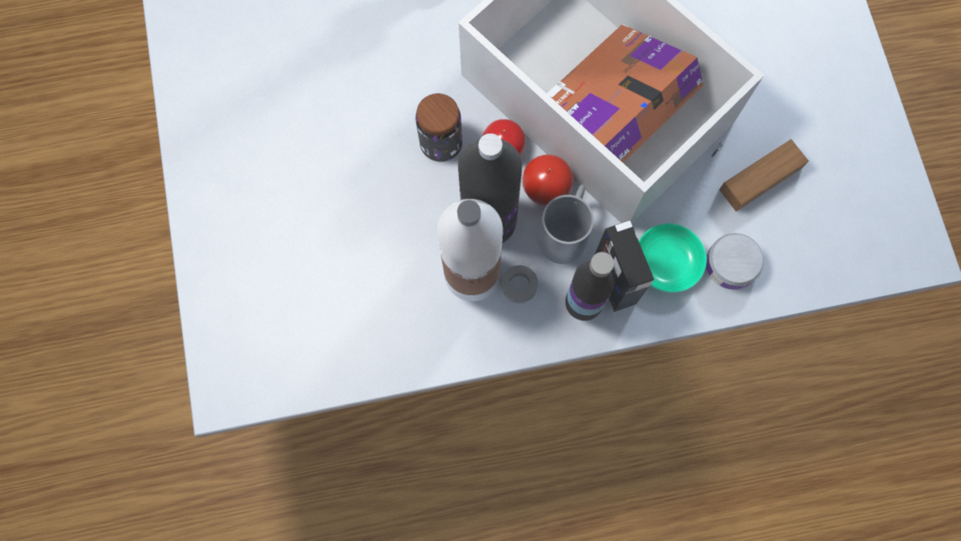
Give me the range from the camera to the bottle at (591,287).
(A) 74 centimeters
(B) 217 centimeters
(C) 127 centimeters
(D) 44 centimeters
(C)
How much more depth does point (894,46) have than the jar at (439,127)?
(A) 48 centimeters
(B) 91 centimeters
(B)
At what distance from the camera does the mug at (566,227) appear?
(A) 146 centimeters
(B) 472 centimeters
(C) 263 centimeters
(A)
If I'm looking through this camera, how far away is point (697,339)?
(A) 211 centimeters
(B) 138 centimeters
(A)
What depth would a depth sensor at the camera report for point (750,172)?
(A) 378 centimeters
(B) 234 centimeters
(C) 145 centimeters
(C)
